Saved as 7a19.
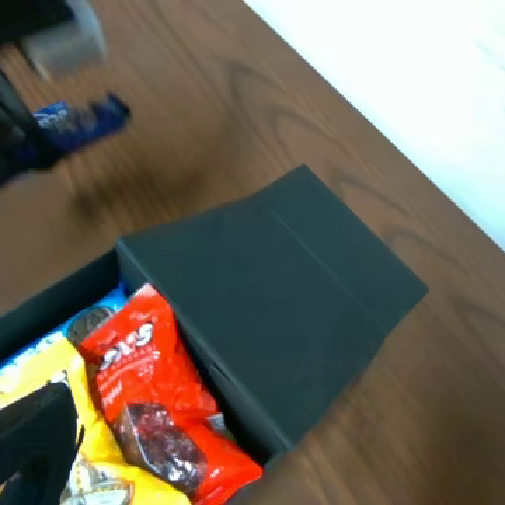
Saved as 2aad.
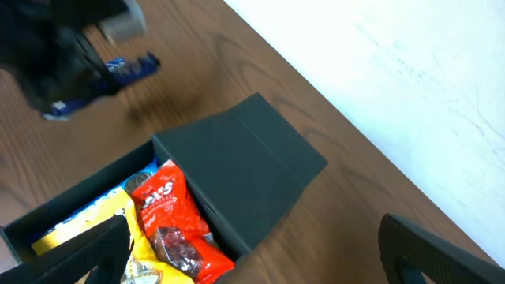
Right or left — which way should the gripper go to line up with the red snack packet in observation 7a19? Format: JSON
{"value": "left"}

